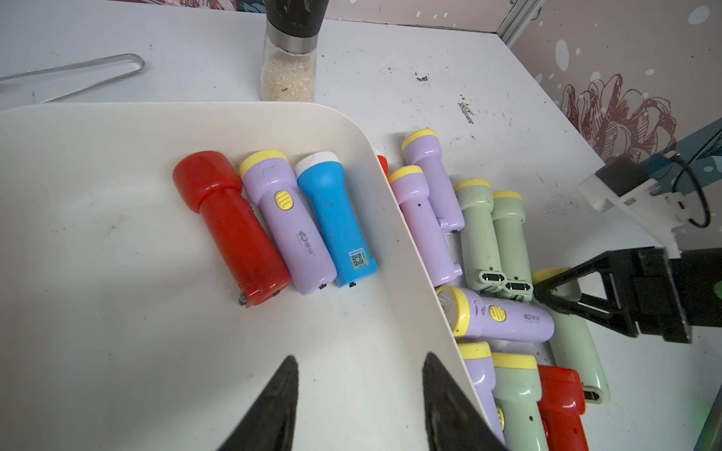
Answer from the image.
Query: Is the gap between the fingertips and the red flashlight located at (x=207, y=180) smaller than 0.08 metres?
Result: no
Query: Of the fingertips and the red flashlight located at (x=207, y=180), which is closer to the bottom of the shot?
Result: the fingertips
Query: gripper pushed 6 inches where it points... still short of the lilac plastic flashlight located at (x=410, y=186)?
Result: yes
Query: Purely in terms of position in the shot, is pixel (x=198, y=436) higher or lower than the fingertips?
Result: lower
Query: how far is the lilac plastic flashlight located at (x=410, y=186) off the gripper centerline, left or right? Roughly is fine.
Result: right by 5 centimetres
